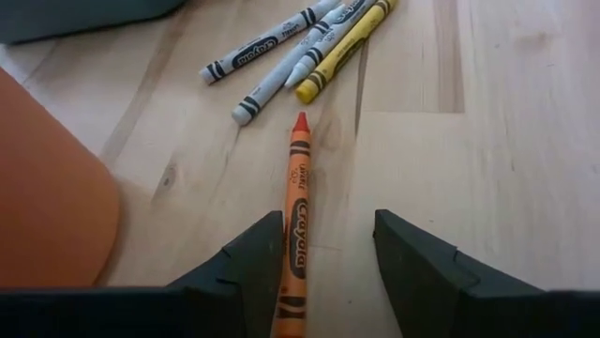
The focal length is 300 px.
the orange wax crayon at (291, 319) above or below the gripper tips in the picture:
below
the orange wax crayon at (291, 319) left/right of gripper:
left
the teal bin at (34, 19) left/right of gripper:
left
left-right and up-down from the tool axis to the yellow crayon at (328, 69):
2 millimetres right, then 52 millimetres up
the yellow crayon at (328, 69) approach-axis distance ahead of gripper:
56 millimetres
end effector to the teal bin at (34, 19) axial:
133 millimetres
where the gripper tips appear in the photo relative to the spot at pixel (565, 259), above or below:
above
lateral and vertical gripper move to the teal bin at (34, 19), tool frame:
196 millimetres left, then 83 millimetres up
